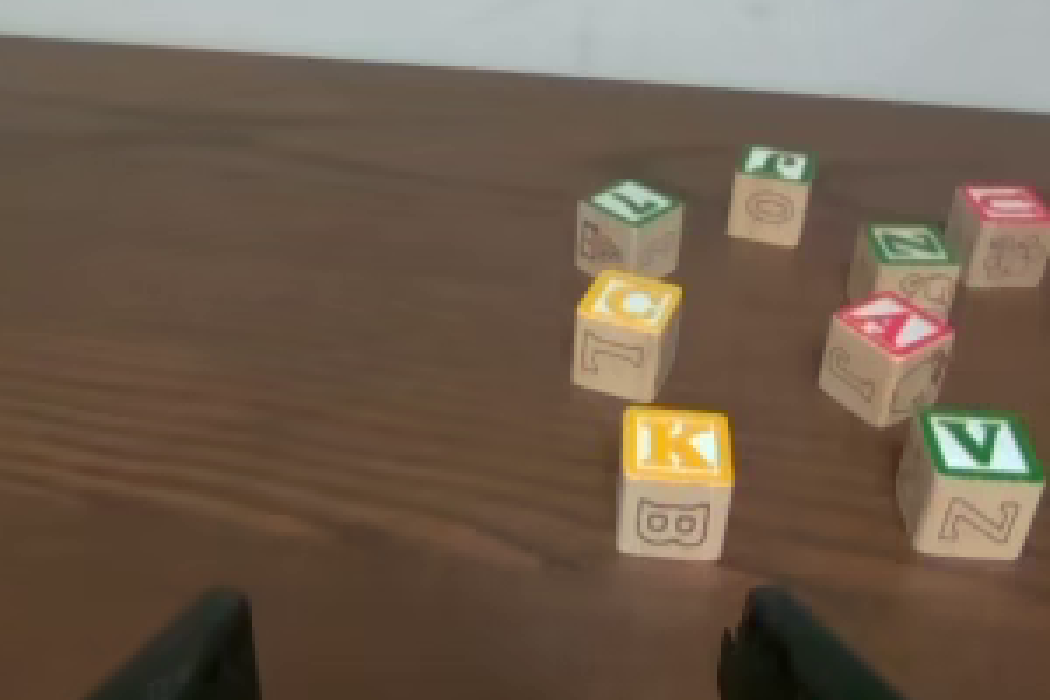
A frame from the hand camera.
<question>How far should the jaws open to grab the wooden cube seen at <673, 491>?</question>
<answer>Roughly 3.0 cm.</answer>
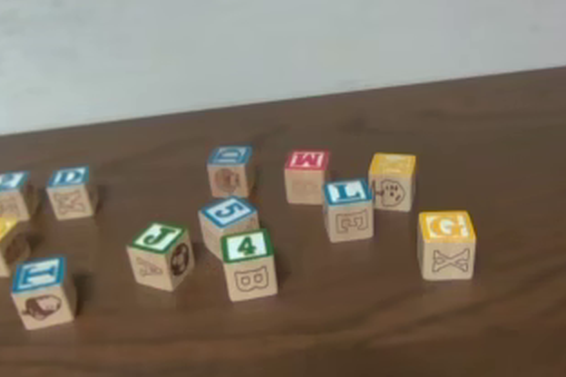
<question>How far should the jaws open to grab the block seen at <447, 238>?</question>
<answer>Roughly 3.2 cm.</answer>
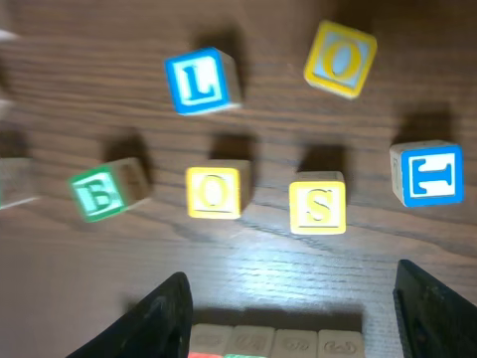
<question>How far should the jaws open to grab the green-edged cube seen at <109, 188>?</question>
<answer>Roughly 2.9 cm.</answer>
